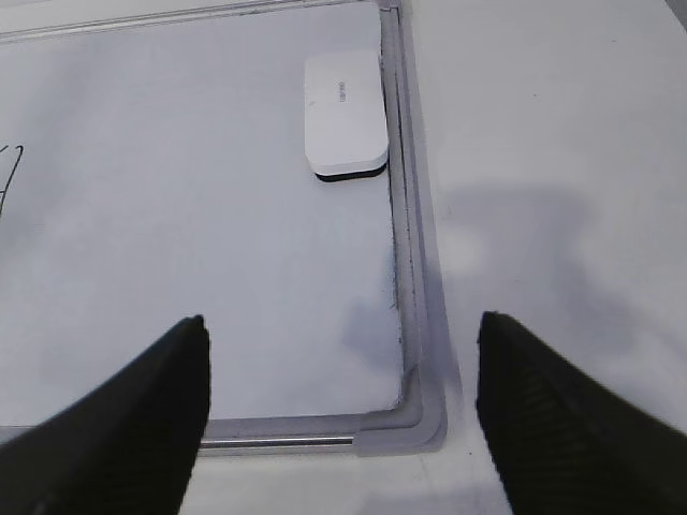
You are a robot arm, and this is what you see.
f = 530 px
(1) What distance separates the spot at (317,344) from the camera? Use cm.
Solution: Roughly 32.3 cm
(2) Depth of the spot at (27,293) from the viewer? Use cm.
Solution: Roughly 37.6 cm
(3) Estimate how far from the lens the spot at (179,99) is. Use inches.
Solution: Roughly 19.0 in
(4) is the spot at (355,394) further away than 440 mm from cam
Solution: No
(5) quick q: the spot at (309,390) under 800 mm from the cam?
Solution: Yes
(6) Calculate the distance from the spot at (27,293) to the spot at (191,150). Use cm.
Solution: Roughly 16.2 cm
